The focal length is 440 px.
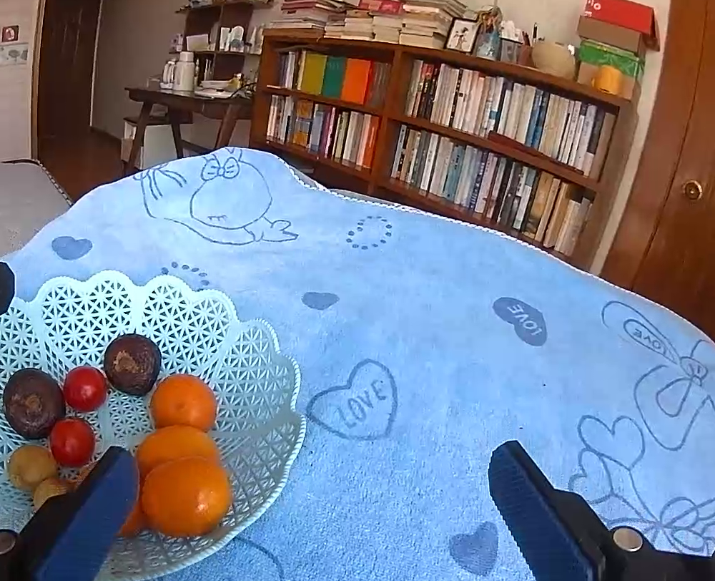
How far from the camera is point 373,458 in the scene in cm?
25.7

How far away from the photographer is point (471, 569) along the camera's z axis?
0.649ft

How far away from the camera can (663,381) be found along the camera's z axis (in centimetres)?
39.2

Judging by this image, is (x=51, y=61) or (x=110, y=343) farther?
(x=51, y=61)

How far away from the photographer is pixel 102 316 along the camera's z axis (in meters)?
0.27

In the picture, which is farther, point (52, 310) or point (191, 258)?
point (191, 258)

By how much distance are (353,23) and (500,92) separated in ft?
2.17

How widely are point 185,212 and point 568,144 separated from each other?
1.18 meters

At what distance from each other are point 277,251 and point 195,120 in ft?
9.54

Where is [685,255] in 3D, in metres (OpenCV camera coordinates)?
(1.067, -0.135, 1.134)

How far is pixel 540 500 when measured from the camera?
84 millimetres

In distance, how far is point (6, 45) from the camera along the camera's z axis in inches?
85.34

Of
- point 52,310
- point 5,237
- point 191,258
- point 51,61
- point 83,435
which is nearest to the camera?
point 83,435

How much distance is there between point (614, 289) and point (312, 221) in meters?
0.42

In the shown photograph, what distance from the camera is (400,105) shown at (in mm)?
1545

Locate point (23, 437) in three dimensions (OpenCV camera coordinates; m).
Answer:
(-0.194, 0.084, 0.193)

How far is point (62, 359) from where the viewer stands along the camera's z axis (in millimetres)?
242

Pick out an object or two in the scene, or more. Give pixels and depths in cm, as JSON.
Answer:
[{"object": "oranges", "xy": [186, 495], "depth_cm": 15.7}, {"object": "basket", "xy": [146, 309], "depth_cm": 27.7}]
